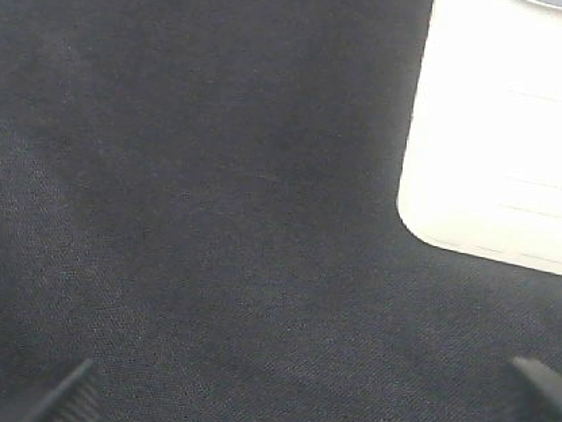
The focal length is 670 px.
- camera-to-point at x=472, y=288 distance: 38.6cm.
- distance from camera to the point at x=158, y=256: 38.8cm.
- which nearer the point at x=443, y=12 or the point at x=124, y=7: The point at x=443, y=12.
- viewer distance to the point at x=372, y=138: 45.1cm.
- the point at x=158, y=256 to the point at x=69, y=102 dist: 13.6cm.
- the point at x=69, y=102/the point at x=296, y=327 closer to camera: The point at x=296, y=327.
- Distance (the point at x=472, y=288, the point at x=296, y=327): 10.5cm.
